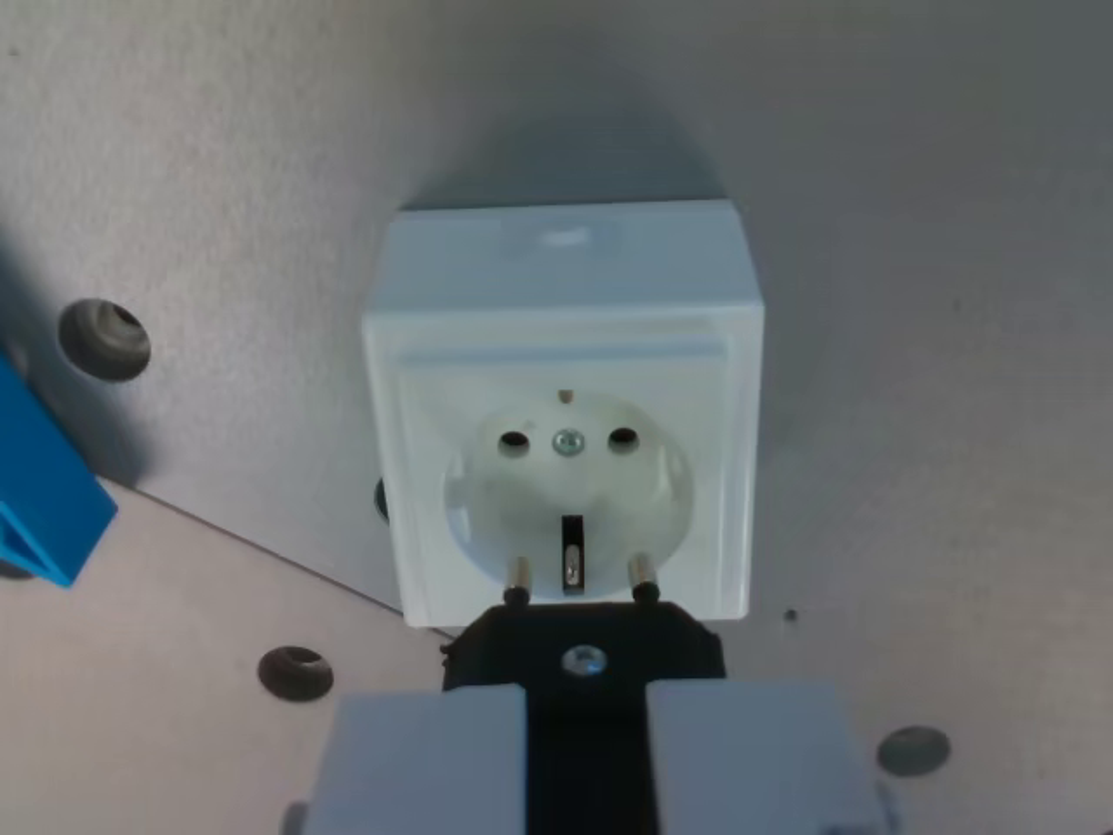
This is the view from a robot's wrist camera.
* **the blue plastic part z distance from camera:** 20.3 centimetres.
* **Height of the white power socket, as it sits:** 5.2 centimetres.
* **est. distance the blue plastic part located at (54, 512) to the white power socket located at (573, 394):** 10.8 centimetres.
